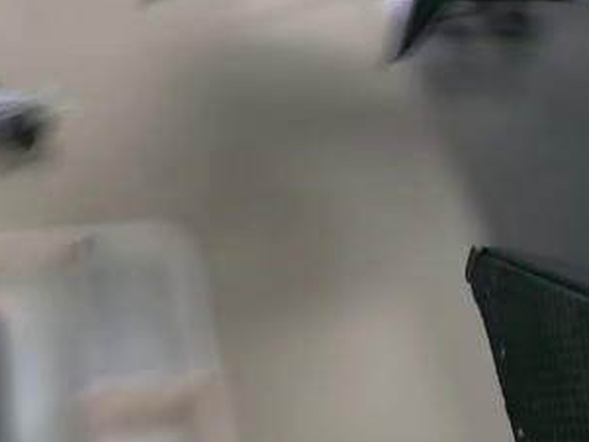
Estimate the camera's range to the spot at (576, 372).
Answer:
~8.3 centimeters
From where this photo was taken, how far away is the spot at (525, 276)?
Answer:
~9.5 centimeters
If I'm looking through this camera, how far away is the spot at (562, 388)?
Answer:
~8.6 centimeters
What's the z-distance of the spot at (525, 396) from the camera?
Answer:
~9.5 centimeters
If I drew a straight line from the spot at (525, 276) to the spot at (525, 396), how long would it be?
Answer:
~1.4 centimeters
